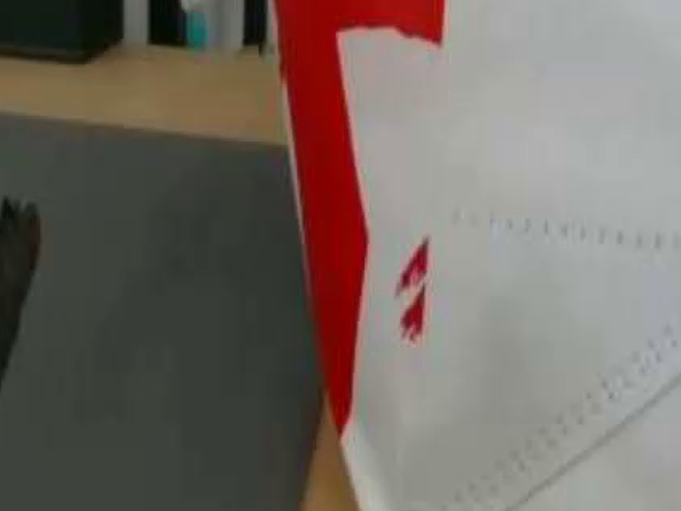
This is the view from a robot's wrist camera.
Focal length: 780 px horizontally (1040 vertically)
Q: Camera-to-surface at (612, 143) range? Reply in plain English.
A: Roughly 21.2 centimeters from the viewpoint.
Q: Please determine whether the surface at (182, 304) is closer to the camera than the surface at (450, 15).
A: Nope
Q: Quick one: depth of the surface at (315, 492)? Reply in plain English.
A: Roughly 29.6 centimeters from the viewpoint.
